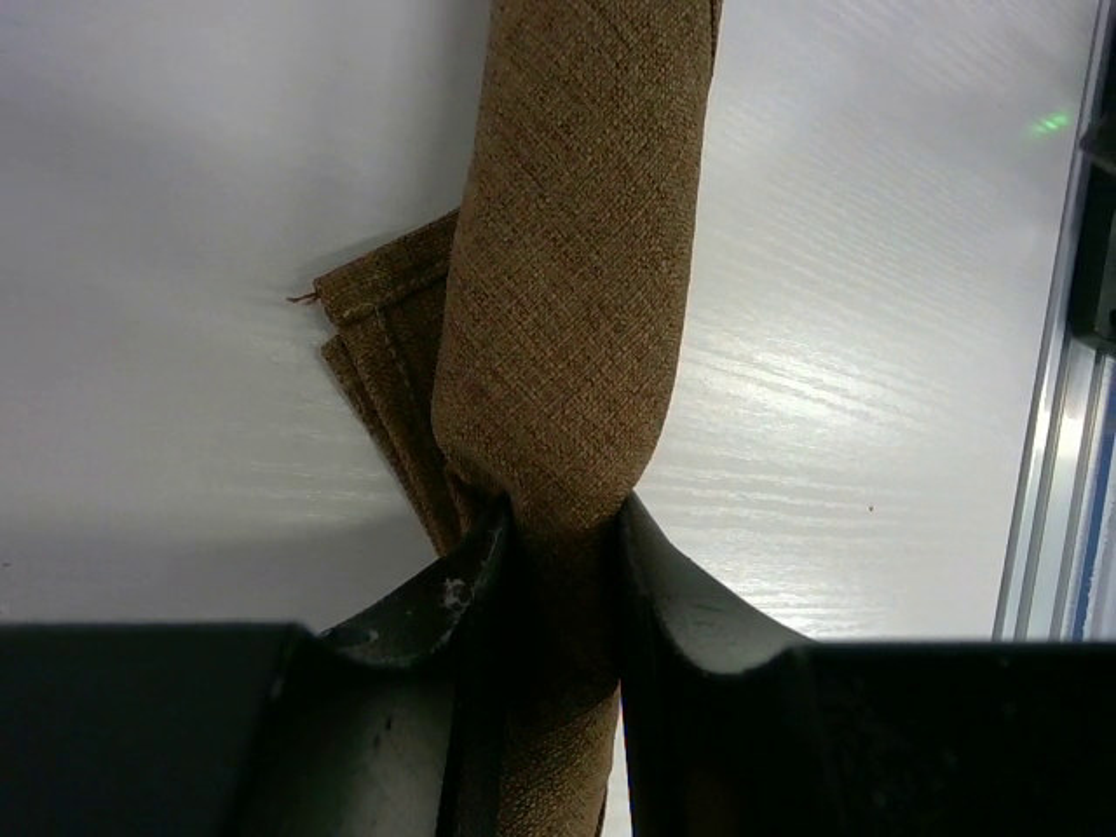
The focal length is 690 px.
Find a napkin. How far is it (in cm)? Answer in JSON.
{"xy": [578, 262], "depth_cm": 12.0}
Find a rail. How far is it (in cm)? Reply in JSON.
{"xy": [1047, 436], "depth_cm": 27.9}
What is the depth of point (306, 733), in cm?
4.1
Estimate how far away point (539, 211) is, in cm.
11.9
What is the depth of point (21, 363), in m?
0.11
